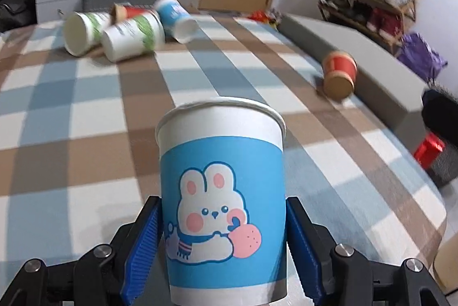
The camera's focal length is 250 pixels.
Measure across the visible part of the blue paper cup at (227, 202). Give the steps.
Physical size ≈ 5.2 cm
Edges: (161, 204), (285, 202)
Size in pixels = sqrt((285 - 161)^2 + (204 - 202)^2) = 124 px
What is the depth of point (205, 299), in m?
0.08
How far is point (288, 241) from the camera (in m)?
0.10
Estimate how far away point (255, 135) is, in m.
0.10
